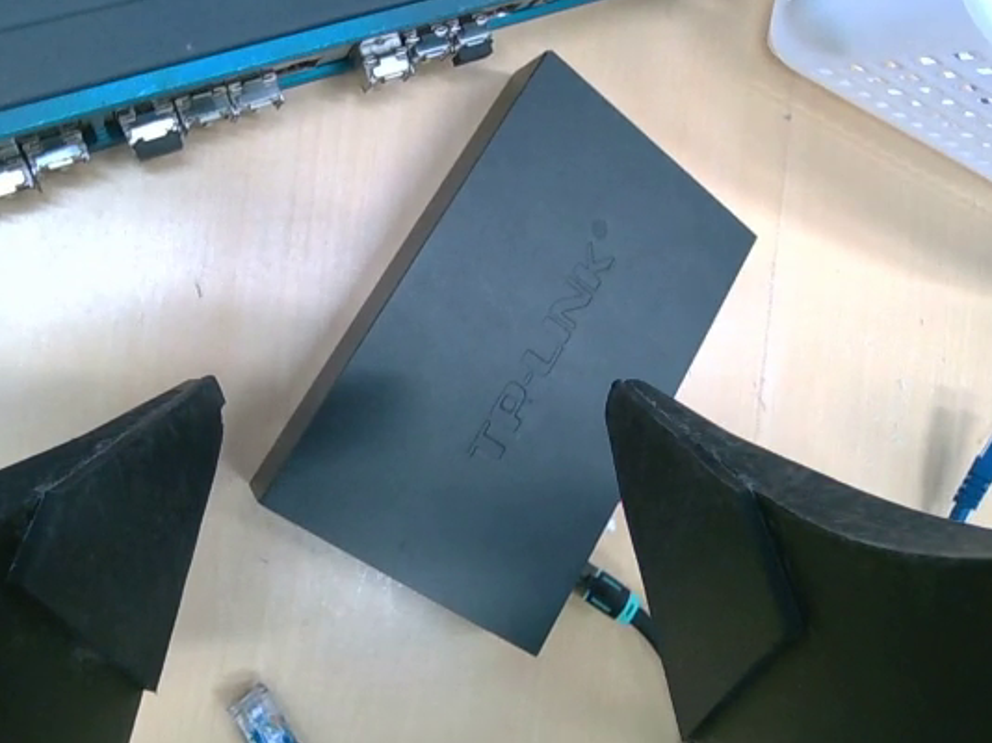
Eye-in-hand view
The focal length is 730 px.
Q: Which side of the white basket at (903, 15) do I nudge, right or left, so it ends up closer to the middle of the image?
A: right
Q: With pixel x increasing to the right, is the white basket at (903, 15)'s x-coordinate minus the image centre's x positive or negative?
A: positive
